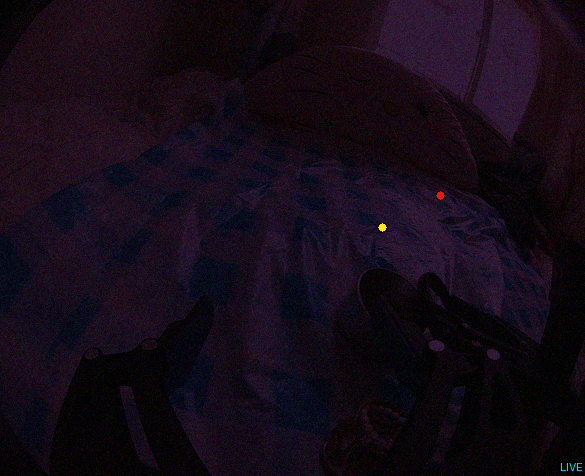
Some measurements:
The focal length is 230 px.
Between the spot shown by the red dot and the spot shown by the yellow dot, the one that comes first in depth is the spot shown by the yellow dot.
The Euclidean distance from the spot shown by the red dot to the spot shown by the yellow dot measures 459 millimeters.
